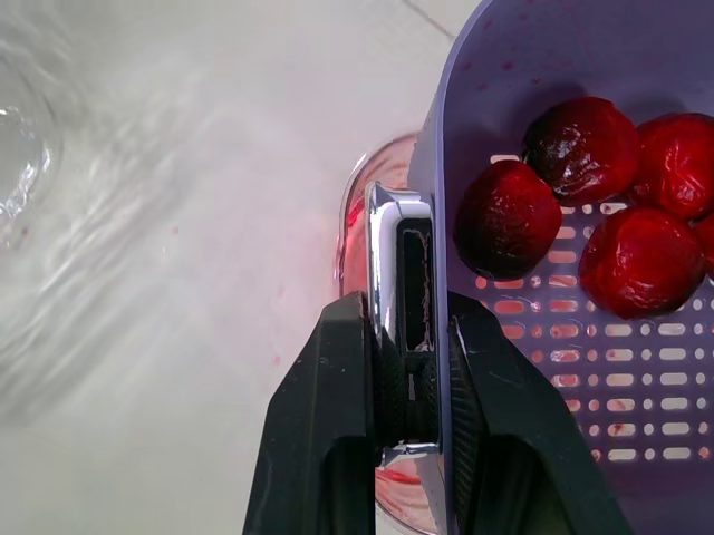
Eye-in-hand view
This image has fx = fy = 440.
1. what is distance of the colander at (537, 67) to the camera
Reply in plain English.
The distance from the camera to the colander at (537, 67) comes out to 10.7 centimeters.
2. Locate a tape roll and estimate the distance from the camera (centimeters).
I can't tell, because I don't see any tape roll.
